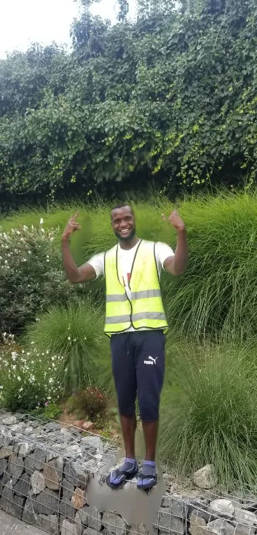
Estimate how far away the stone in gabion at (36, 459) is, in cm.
343.0
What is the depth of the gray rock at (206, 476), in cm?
289.8
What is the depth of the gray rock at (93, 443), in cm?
353.7
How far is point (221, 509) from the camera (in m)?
2.699
